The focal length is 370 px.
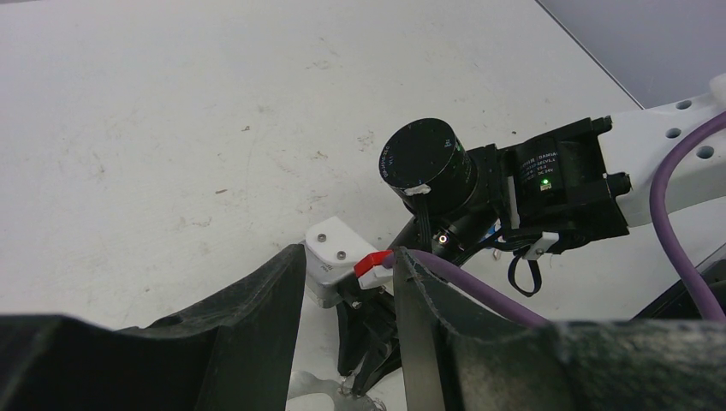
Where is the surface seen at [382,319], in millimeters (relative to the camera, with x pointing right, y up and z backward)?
(15, -77, -259)

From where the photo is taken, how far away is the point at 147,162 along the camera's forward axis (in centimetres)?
40.9

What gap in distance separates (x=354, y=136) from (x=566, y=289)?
326 millimetres

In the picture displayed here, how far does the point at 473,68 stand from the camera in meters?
0.61

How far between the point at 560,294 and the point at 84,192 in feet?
1.78

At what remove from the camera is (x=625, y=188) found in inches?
8.53

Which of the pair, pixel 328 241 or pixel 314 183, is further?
pixel 314 183

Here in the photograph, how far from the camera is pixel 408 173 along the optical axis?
23.8 cm

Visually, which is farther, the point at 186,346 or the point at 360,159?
the point at 360,159

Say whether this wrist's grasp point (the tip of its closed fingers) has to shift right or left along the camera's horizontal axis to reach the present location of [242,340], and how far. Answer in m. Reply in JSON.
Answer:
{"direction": "left", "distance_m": 0.019}

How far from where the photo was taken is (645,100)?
70.4 cm

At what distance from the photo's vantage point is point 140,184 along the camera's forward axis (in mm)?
396

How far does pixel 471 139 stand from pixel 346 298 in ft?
1.26

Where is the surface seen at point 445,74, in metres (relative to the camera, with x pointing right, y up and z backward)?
(0.135, 0.216, -0.586)

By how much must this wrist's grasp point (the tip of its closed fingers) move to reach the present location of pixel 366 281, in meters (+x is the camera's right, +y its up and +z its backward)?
(0.009, -0.024, -0.062)

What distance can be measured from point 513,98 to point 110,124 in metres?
0.57

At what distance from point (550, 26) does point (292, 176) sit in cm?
62.6

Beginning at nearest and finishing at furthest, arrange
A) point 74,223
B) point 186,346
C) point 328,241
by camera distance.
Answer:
point 186,346, point 328,241, point 74,223

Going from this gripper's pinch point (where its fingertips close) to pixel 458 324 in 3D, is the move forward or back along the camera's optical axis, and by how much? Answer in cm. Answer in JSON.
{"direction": "back", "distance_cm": 7.7}

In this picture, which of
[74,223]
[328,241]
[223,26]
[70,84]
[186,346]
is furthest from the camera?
[223,26]

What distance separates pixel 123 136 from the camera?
0.42 m

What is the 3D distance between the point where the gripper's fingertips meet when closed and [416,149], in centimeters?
11.7

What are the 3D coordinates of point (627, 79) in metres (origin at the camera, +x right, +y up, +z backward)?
(0.525, 0.257, -0.720)

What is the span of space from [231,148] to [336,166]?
12.7cm

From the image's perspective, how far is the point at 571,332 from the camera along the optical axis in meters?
0.03

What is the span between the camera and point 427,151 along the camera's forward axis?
238mm

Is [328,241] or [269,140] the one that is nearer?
[328,241]
